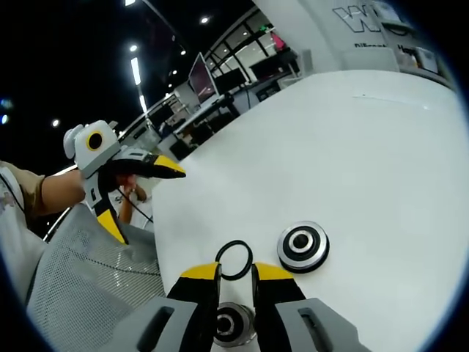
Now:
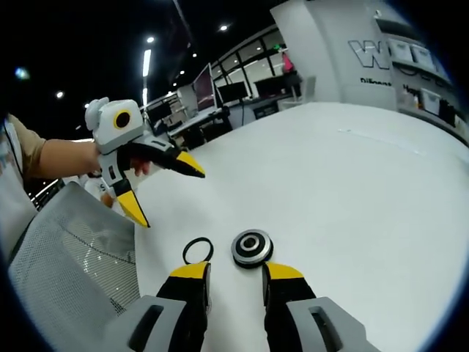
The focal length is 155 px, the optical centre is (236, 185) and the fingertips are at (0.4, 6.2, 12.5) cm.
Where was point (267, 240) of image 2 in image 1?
[322, 235]
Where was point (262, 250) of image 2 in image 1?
[318, 249]
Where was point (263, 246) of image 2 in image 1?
[318, 244]
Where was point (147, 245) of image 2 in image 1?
[172, 255]
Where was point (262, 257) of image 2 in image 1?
[319, 259]
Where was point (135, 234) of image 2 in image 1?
[156, 245]
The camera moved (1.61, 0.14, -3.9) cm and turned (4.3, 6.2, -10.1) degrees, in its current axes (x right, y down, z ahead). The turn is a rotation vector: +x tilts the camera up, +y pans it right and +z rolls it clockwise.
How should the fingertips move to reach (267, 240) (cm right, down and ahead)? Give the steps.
In image 1: (322, 235)
Lens distortion: too large to triangulate
Estimated depth ≈ 14.9 cm
Right of the camera ≈ 3.2 cm
Down from the camera ≈ 5.5 cm
From the fingertips = (right, down, depth) - fingertips = (3.2, 5.5, 14.9) - (0.4, 6.2, 12.5) = (2.8, -0.7, 2.4) cm
Between the fingers? no
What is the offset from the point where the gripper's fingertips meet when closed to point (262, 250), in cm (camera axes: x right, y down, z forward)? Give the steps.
In image 1: (318, 249)
Lens distortion: too large to triangulate
Estimated depth ≈ 14.1 cm
Right of the camera ≈ 2.5 cm
Down from the camera ≈ 6.3 cm
From the fingertips = (right, down, depth) - fingertips = (2.5, 6.3, 14.1) - (0.4, 6.2, 12.5) = (2.1, 0.1, 1.6) cm
Between the fingers? no
